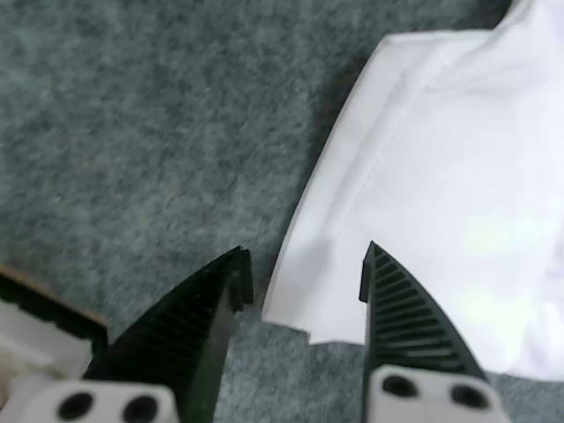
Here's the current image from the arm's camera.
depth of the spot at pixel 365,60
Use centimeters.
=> roughly 12.1 centimeters
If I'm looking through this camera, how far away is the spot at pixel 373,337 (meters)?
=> roughly 0.090 meters
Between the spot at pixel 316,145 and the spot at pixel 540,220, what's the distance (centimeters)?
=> roughly 8.7 centimeters
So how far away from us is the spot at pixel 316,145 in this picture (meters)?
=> roughly 0.132 meters
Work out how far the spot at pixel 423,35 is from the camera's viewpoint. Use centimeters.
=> roughly 11.7 centimeters
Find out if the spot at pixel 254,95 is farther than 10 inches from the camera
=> no
